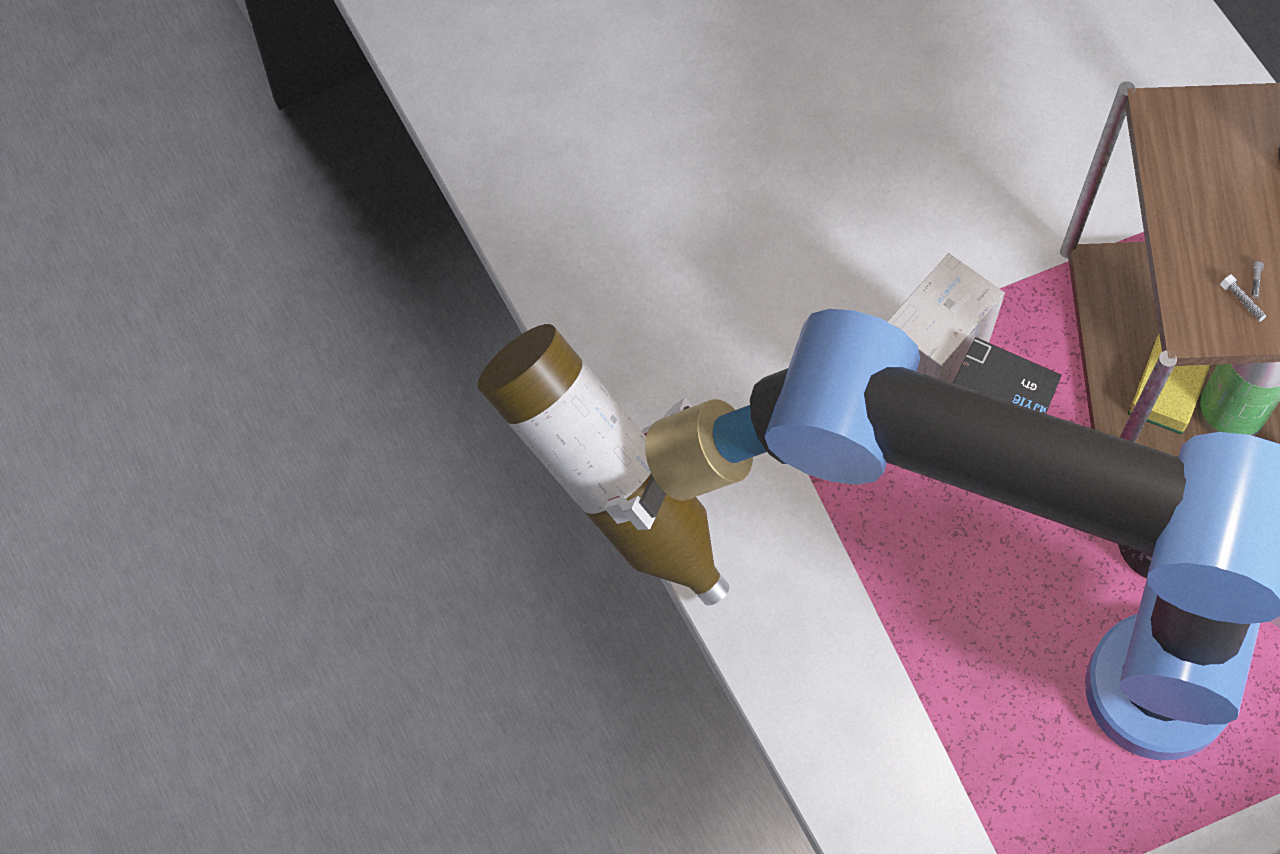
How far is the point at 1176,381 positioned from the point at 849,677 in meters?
0.435

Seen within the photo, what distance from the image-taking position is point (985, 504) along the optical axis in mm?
2117

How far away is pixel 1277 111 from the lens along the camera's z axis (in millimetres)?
1936

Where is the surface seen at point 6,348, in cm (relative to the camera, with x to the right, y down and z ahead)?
(-92.7, -11.5, 318.5)

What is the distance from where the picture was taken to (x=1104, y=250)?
2.210 metres

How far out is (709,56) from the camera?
91.57 inches

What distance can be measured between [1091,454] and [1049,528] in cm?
41.2

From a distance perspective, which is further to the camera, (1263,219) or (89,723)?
(89,723)

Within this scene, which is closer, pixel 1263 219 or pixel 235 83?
pixel 1263 219

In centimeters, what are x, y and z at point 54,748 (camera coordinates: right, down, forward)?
(-79.2, 43.5, 294.3)

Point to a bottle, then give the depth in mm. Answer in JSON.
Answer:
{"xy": [597, 456], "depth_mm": 1945}

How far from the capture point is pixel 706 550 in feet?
6.633

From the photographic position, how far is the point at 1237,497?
1.634 meters

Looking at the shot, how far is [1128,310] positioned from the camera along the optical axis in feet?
7.162

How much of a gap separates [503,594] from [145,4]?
1145 mm

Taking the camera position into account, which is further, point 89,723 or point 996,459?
point 89,723

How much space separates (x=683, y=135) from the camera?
2.287m

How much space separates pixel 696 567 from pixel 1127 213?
614mm
